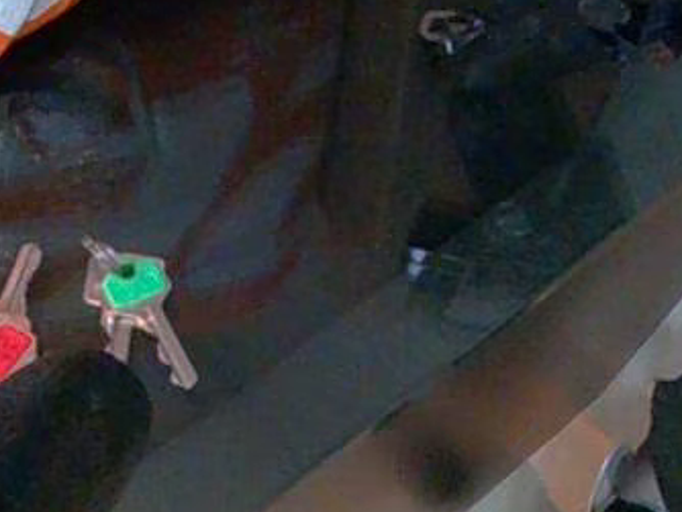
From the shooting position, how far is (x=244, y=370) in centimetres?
24.9

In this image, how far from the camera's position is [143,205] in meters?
0.278

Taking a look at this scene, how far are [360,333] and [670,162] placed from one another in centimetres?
12.7

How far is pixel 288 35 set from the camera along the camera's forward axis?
12.61 inches

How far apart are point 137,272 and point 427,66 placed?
0.131 metres

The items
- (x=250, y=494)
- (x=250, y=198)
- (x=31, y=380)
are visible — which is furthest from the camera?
(x=250, y=198)

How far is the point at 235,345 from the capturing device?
0.829 ft

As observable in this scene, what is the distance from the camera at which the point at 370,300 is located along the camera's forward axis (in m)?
0.262

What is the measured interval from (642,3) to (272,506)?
189mm

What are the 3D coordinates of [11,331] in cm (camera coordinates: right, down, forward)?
(-10.1, 2.3, 25.0)

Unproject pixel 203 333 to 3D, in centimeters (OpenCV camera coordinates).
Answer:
(-4.3, 2.4, 25.4)

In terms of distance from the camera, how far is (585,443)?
79.4cm

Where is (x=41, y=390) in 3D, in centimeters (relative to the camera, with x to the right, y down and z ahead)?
(-3.0, 1.4, 8.1)

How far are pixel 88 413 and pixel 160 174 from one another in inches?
8.21

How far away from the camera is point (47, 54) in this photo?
31.3cm

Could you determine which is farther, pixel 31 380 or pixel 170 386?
pixel 170 386

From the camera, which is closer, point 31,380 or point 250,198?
point 31,380

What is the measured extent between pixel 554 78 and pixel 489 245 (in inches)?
3.01

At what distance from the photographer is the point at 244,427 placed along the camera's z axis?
0.241 meters

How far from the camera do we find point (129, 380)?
0.097 m

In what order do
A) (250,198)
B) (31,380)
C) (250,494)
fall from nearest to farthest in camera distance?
1. (31,380)
2. (250,494)
3. (250,198)
